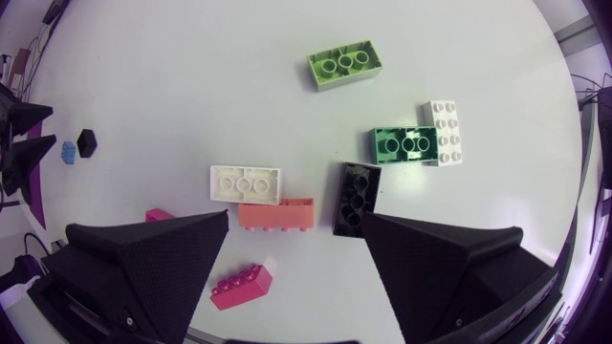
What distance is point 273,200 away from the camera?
0.180 m

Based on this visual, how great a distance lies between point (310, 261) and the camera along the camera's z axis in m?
0.200

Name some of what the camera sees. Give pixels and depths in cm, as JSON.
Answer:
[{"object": "large bricks", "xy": [246, 182], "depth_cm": 18.3}]

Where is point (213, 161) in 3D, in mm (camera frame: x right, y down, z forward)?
(-84, 0, 206)

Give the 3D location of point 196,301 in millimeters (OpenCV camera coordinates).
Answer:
(-44, 62, 73)

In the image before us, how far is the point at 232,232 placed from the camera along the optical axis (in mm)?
206

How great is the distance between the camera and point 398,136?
0.180 meters

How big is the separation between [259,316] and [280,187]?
163mm

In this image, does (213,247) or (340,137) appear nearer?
(213,247)

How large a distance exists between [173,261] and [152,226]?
1.4cm

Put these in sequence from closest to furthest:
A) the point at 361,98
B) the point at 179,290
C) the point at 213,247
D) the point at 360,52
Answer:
the point at 179,290, the point at 213,247, the point at 360,52, the point at 361,98

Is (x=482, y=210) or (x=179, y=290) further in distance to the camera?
(x=482, y=210)

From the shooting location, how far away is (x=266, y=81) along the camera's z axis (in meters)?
0.201

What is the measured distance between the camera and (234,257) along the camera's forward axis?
0.676 ft

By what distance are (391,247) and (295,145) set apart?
0.446 feet

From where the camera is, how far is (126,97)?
21.6cm

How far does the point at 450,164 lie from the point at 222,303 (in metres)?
0.276

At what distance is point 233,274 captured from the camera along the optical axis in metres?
0.207
